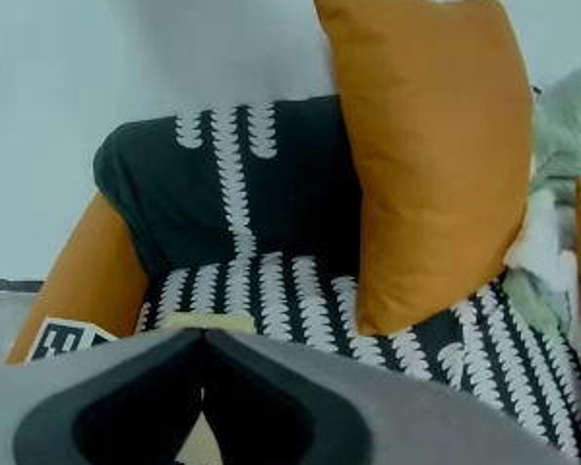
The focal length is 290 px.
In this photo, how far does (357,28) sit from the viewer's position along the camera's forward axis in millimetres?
311

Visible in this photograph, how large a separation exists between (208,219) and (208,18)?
0.357 metres

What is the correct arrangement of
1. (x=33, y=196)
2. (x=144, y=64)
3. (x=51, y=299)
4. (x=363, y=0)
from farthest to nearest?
(x=33, y=196)
(x=144, y=64)
(x=51, y=299)
(x=363, y=0)

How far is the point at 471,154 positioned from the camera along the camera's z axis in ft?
1.211

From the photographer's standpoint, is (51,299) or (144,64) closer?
(51,299)

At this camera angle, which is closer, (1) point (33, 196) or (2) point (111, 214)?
(2) point (111, 214)

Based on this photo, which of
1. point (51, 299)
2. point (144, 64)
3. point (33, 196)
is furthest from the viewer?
point (33, 196)

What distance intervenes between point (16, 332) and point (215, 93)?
3.598 feet

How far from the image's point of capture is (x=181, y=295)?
0.541 metres

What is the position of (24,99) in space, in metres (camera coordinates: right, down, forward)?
(-0.512, -0.253, 0.382)

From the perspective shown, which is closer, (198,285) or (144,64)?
(144,64)

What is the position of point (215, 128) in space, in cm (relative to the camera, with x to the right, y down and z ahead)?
(-12.3, -17.7, 47.0)

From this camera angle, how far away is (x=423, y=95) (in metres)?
0.331

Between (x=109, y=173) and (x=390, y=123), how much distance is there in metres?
0.467

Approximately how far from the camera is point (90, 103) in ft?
1.401

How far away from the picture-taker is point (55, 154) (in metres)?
0.480

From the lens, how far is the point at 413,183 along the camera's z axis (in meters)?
0.367

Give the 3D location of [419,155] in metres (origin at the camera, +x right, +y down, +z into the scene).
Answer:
(0.159, -0.088, 0.354)

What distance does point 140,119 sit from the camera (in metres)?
0.472

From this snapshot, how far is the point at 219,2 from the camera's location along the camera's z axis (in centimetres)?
36.6

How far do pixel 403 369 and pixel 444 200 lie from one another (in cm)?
24.7

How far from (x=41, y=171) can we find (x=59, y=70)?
0.261 m

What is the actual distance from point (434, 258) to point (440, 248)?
0.60 inches
